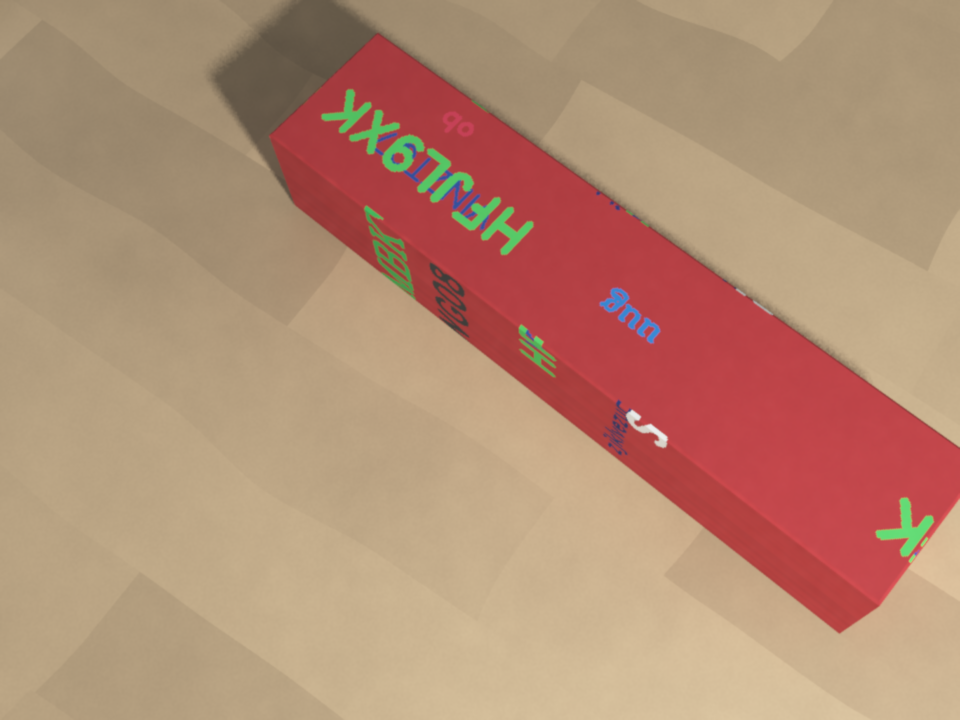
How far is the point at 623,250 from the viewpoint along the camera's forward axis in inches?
11.47

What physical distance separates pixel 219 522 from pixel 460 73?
149 mm

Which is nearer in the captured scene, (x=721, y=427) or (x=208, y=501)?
(x=721, y=427)

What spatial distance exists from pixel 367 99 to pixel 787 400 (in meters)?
0.130

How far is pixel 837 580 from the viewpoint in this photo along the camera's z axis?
264 mm

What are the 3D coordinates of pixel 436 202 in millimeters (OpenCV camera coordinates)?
(-11, -39, 298)

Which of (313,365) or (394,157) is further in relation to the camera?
(313,365)

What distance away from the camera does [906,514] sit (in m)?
0.264

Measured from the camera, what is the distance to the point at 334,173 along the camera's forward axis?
30.3 cm

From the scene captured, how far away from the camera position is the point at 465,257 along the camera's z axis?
292 millimetres

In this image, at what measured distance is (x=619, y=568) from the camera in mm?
301

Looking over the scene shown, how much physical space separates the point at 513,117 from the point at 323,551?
13.7cm

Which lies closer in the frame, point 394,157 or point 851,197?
point 394,157

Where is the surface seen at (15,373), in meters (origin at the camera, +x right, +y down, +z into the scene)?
(-0.126, 0.004, 0.327)

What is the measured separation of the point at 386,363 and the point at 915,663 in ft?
0.501

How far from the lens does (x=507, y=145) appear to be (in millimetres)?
304

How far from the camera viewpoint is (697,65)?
35.6 centimetres
